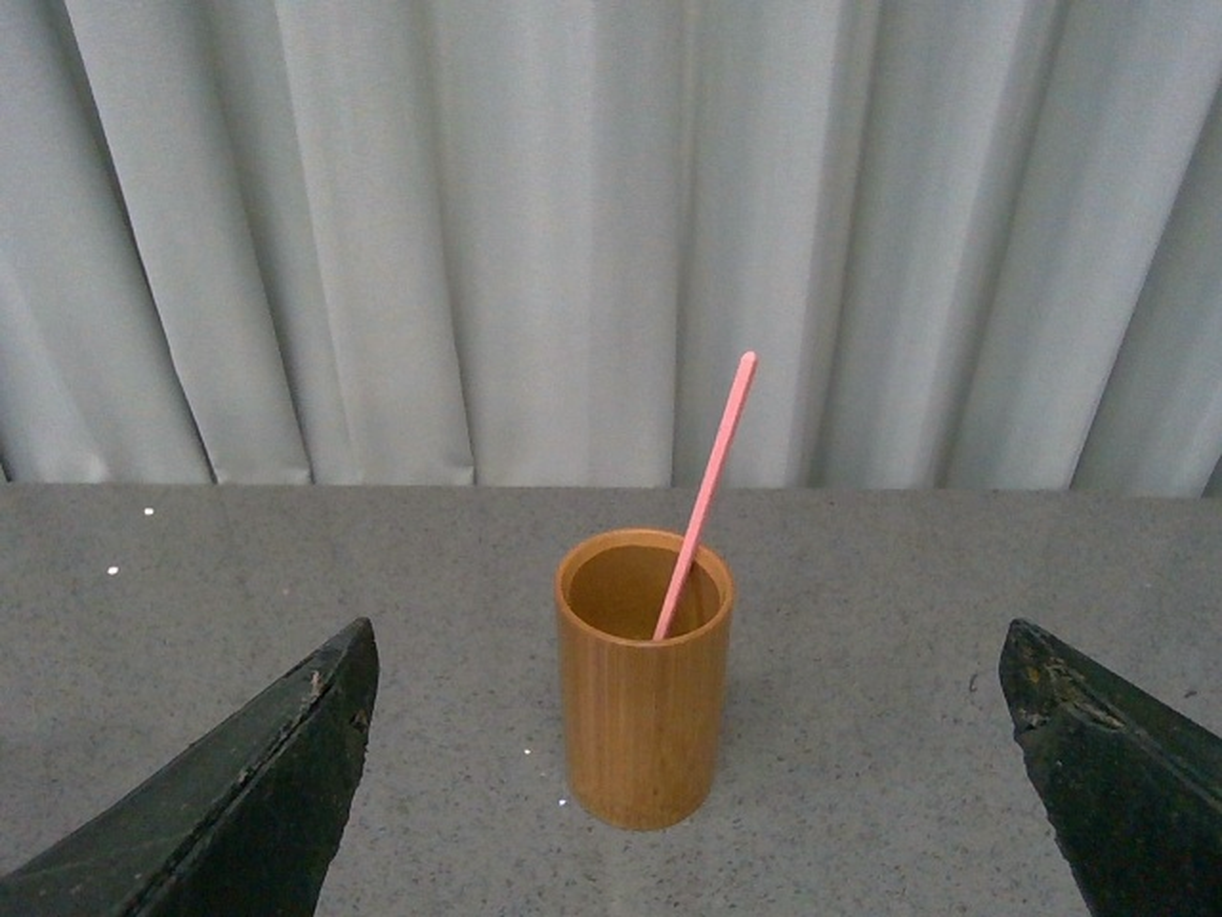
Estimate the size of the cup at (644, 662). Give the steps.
True span ~ 14.8 cm
Edges: (644, 530), (644, 828)
Apparent span = 828 - 530 = 298 px
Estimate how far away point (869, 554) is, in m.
0.578
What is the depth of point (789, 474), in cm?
66.9
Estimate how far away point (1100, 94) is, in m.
0.532
